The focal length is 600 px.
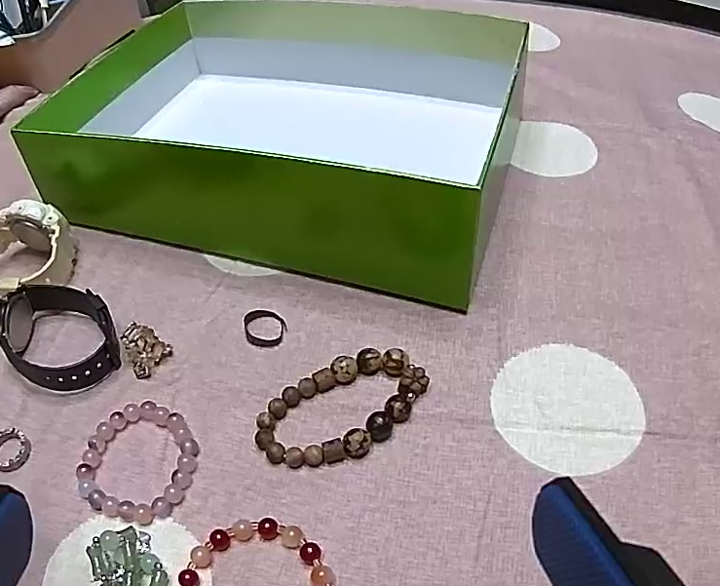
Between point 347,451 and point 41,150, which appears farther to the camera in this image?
point 41,150

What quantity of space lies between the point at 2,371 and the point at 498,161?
0.28 m

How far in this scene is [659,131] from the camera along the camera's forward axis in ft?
1.34

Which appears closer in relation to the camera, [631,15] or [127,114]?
[127,114]

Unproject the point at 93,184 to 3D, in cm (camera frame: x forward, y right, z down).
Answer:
(32.1, -15.4, -6.5)

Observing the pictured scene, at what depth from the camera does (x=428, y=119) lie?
415mm

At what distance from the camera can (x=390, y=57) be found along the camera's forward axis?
422 millimetres

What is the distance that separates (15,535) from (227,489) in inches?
5.77

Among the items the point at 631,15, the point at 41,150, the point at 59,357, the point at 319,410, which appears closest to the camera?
the point at 319,410

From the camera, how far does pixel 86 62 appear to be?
54.1 centimetres

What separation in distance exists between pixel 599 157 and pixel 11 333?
0.38 m

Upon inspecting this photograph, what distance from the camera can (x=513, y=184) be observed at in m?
0.36

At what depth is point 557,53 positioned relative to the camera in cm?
50.1

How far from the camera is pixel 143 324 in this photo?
0.975ft

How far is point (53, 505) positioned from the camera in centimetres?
22.5

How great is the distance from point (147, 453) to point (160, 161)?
0.14 meters

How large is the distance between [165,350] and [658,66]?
0.50 m

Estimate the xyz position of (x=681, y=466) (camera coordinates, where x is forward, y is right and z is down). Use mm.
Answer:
(229, 144, 73)

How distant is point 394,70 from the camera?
43.1 cm

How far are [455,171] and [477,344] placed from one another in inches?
5.29

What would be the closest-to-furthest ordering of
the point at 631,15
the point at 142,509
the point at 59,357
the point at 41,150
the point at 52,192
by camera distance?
the point at 142,509 → the point at 59,357 → the point at 41,150 → the point at 52,192 → the point at 631,15

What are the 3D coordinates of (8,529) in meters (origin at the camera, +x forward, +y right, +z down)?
(0.088, -0.062, 0.043)

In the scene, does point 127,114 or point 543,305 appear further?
point 127,114
